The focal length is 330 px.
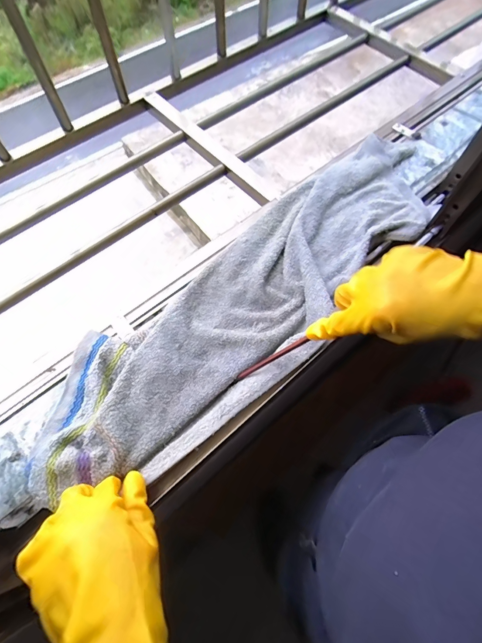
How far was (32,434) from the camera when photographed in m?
0.359

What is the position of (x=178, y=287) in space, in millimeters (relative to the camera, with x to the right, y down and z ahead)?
(-84, -44, 448)

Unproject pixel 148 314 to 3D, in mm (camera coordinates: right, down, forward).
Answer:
(-118, -8, 430)

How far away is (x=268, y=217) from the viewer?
1.567ft

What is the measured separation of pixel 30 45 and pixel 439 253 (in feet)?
1.961

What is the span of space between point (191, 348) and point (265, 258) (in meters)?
0.155

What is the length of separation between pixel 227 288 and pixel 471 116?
0.545 meters

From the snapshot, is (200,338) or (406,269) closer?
(406,269)

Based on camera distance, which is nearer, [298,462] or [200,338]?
[200,338]

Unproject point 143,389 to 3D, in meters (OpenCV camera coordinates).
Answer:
(-0.106, 0.074, 0.359)

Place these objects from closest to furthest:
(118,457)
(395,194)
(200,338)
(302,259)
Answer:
1. (118,457)
2. (200,338)
3. (302,259)
4. (395,194)

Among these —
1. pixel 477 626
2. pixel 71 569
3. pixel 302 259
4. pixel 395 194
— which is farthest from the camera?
pixel 395 194

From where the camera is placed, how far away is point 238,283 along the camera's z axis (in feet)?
1.426

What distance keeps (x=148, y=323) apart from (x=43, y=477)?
0.188 meters

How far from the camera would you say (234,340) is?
1.296ft

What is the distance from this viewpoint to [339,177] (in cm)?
51.1

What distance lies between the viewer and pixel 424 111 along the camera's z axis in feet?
2.209

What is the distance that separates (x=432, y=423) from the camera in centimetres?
42.6

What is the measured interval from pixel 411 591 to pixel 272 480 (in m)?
1.242

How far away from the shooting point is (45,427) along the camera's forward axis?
0.356m

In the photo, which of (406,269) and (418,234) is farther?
(418,234)

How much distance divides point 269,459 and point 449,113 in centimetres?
120.2

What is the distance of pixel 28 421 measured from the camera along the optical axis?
1.199 feet
